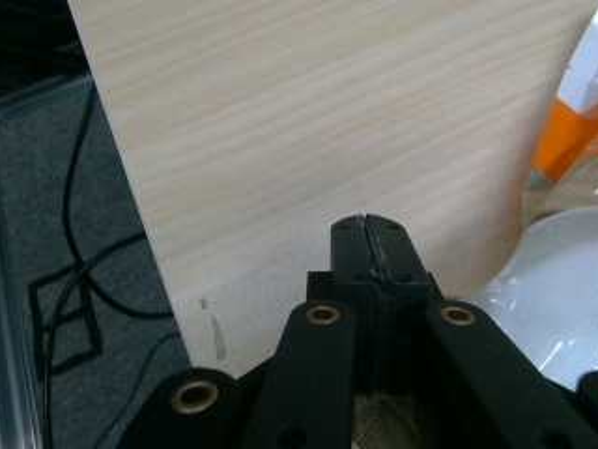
[request] distance the surface at (567, 135) and the surface at (535, 186)
a. 0.3 centimetres
b. 2.5 centimetres
c. 0.6 centimetres
d. 1.3 centimetres
[reply] b. 2.5 centimetres
[request] Roughly how far is the surface at (369, 333) from the surface at (533, 375) in the actual scene?
a. 3.1 centimetres
b. 5.4 centimetres
[reply] a. 3.1 centimetres
[request] Verify: the surface at (79, 378) has smaller depth from the camera than the surface at (535, 186).
a. Yes
b. No
[reply] b. No
[request] Checking: how far is the surface at (533, 375) from my camera right now?
a. 5.6 centimetres
b. 3.9 centimetres
[reply] a. 5.6 centimetres
[request] Estimate the true distance between the surface at (79, 378) and the surface at (146, 311).
a. 20.3 centimetres
b. 39.7 centimetres
[reply] a. 20.3 centimetres
[request] What is the distance between the camera and the surface at (146, 311)?
a. 422.1 centimetres
b. 203.6 centimetres
c. 47.4 centimetres
d. 98.2 centimetres
[reply] d. 98.2 centimetres
[request] Distance from camera to the surface at (193, 210): does it exceed 34 centimetres?
a. Yes
b. No
[reply] b. No
[request] What margin of depth does the surface at (567, 135) have over the surface at (369, 333)?
a. 6.2 centimetres
b. 4.1 centimetres
[reply] a. 6.2 centimetres
